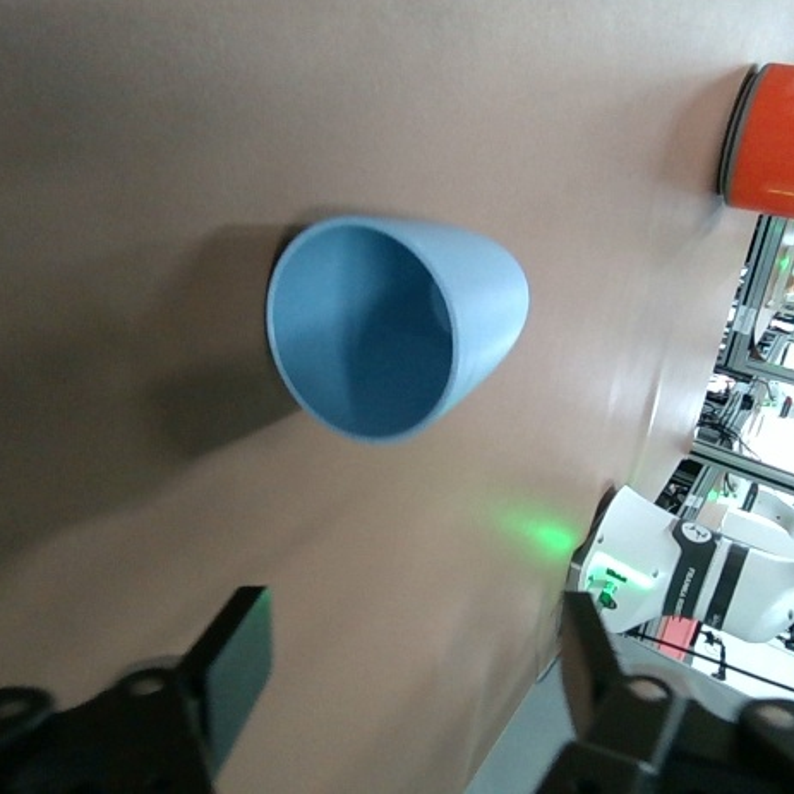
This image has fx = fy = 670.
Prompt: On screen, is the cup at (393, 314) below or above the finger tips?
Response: In the picture, the cup at (393, 314) is above the finger tips.

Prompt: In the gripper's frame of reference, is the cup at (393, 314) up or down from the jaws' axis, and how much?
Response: The up/down offset of the cup at (393, 314) from the tool axis, in gripper coordinates, is 84 mm up.

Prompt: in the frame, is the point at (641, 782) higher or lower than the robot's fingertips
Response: The point at (641, 782) is lower in the frame.

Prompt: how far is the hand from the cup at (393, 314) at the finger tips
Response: The distance separating the cup at (393, 314) from the fingertips is 170 mm.

